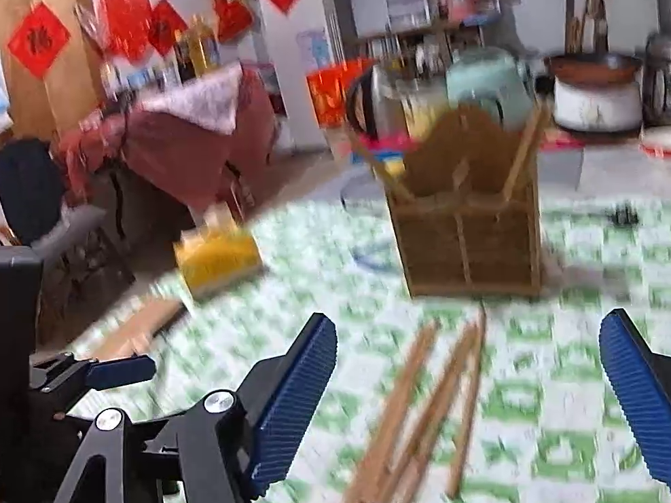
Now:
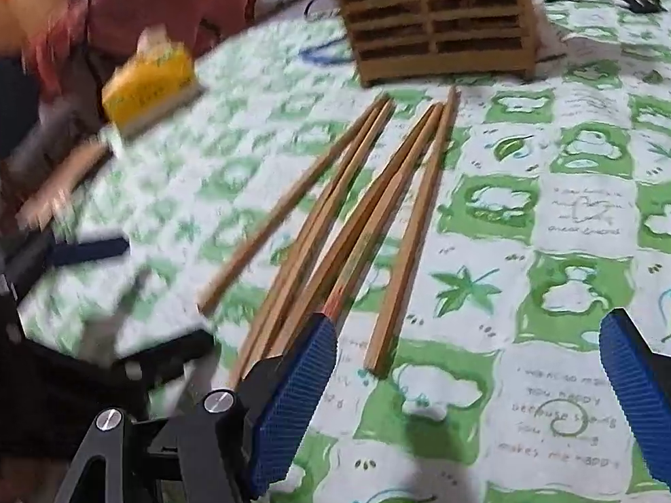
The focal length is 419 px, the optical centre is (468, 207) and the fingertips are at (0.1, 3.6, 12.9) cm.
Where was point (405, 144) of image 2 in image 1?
[453, 356]
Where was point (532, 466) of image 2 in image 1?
out of view
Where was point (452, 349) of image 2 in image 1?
[495, 484]
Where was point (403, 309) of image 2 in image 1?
[465, 462]
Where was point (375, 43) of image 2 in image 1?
[423, 270]
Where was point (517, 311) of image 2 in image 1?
[531, 462]
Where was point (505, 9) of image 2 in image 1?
[520, 252]
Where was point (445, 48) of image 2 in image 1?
[475, 278]
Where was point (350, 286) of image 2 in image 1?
[430, 449]
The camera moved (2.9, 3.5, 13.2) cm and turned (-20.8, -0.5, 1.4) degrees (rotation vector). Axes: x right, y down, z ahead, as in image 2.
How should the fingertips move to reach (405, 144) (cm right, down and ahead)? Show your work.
Match in image 1: (453, 356)
Lens distortion: small
Corrected for the turn = (453, 356) rotated by (20.8, 0.5, -1.4) degrees = (459, 198)
Parallax in x = 459 - 405 = 54 px
Pixels from centre = 459 - 468 = -9 px
Depth = (focal length · move right - pixels from centre · move ahead) / parallax = (419 · 2.9 - (-9) · 13.2) / 54 = (1215.1 - (-118.8)) / 54 = 1333.9 / 54 = 24.7 cm
Right of the camera = (x - centre x) · depth / focal length = (405 - 468) · 24.7 / 419 = -3.7 cm
Down from the camera = (y - centre y) · depth / focal length = (144 - 207) · 24.7 / 419 = -3.7 cm
From the fingertips = (right, down, depth) - fingertips = (-3.7, -3.7, 24.7) - (0.1, 3.6, 12.9) = (-3.8, -7.3, 11.8) cm
Would the fingertips close on that exact spot? no
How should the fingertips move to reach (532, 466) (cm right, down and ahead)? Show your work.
Match in image 1: out of view, so can't triangulate
Depth by eye ≈ 11.0 cm
Right of the camera ≈ 2.0 cm
Down from the camera ≈ 8.0 cm
From the fingertips = (right, down, depth) - fingertips = (2.0, 8.0, 11.0) - (0.1, 3.6, 12.9) = (1.9, 4.4, -1.9) cm
Would the fingertips close on that exact spot? no
